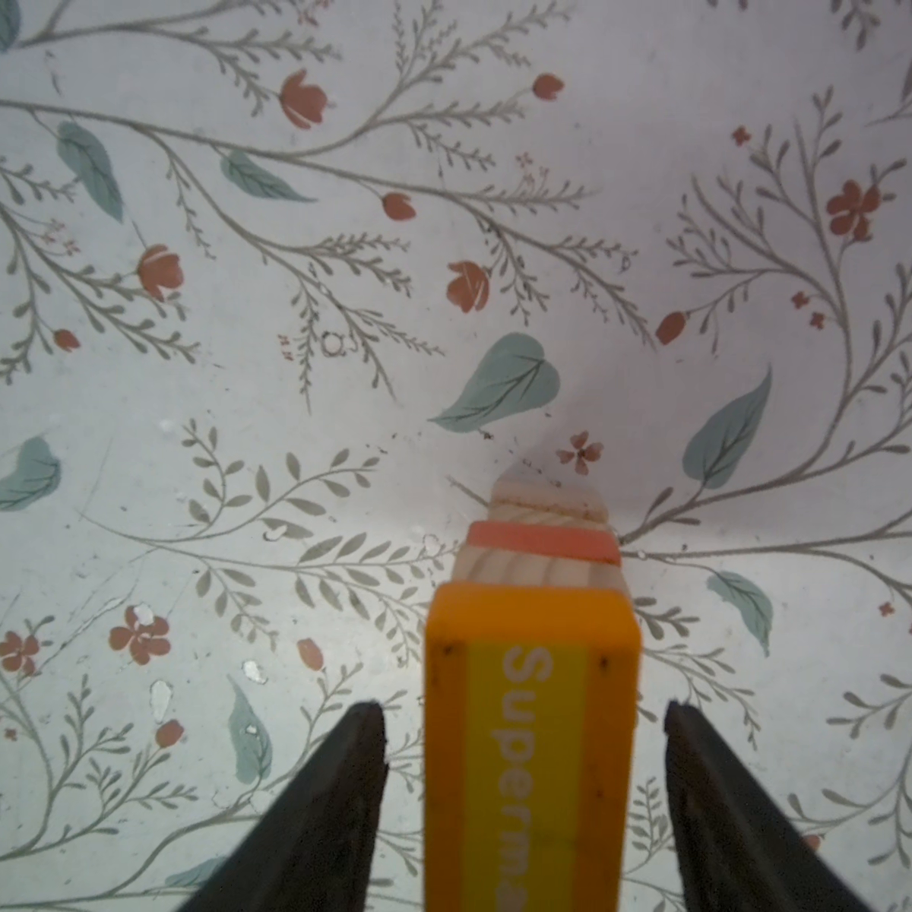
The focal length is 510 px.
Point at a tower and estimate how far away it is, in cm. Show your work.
Pixel: (530, 631)
Endpoints: (424, 689), (637, 689)
Apparent size = 637 − 424 = 213 px
Real size ≈ 2.8 cm
Distance = focal length × real size / apparent size = 510 × 2.8 / 213 = 6.7 cm
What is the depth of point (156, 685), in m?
0.147
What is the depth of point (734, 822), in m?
0.066
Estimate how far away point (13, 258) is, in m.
0.128
